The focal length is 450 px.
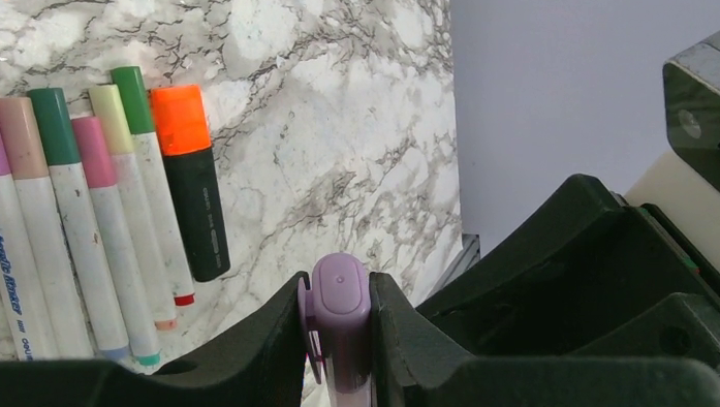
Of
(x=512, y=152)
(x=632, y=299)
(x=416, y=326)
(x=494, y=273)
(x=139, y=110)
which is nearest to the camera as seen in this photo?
(x=416, y=326)

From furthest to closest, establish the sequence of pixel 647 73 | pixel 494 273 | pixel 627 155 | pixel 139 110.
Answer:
pixel 627 155
pixel 647 73
pixel 139 110
pixel 494 273

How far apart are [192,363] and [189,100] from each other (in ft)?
0.603

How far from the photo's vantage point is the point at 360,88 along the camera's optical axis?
410 mm

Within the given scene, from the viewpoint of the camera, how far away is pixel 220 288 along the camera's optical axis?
0.272 m

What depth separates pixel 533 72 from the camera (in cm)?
61.9

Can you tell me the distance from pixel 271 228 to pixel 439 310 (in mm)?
172

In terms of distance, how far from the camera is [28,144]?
0.561ft

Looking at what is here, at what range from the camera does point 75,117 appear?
196 millimetres

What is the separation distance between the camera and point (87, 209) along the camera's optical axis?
190mm

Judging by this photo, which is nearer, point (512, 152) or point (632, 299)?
point (632, 299)

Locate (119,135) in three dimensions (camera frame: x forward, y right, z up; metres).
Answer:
(0.204, -0.109, 0.031)

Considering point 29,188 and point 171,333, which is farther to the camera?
point 171,333

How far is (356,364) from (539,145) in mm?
602

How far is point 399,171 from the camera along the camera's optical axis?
1.610 ft

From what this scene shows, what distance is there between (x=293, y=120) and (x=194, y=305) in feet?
0.482

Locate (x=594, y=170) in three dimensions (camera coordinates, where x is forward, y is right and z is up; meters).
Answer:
(0.625, 0.328, 0.045)

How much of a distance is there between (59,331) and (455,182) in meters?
0.556

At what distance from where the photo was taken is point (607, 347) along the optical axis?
12.9 cm

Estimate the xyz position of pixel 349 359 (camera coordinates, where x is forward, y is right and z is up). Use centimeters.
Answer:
(11.8, -0.3, -4.2)

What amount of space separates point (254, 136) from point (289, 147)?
0.120ft

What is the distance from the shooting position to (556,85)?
612mm

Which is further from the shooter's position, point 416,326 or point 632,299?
point 632,299
